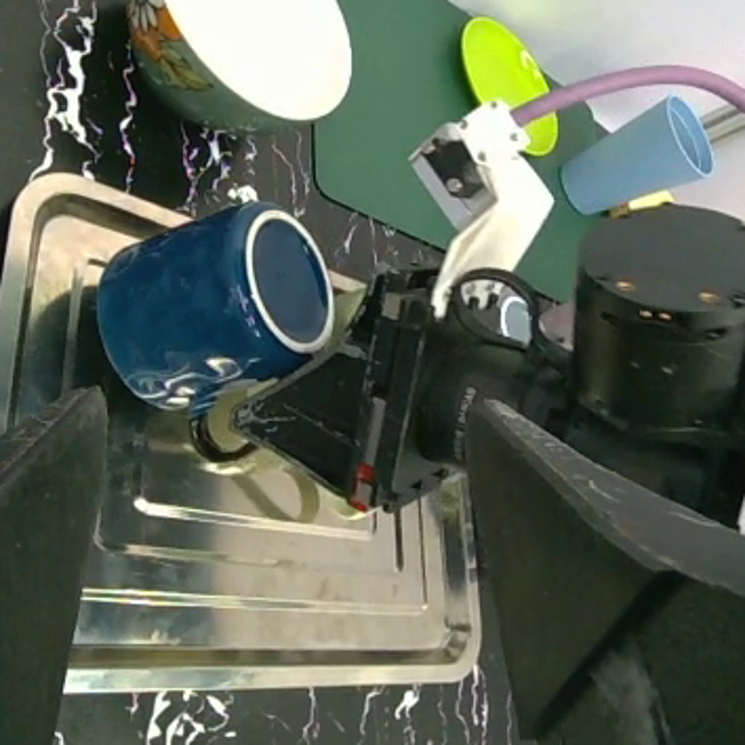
Input: Which side of the photo is the dark blue mug not on, left or right?
Output: Right
Input: Which side edge, left or right, would the tray near (x=230, y=575) leave the frame through if it took the shortest horizontal path out?
Output: Left
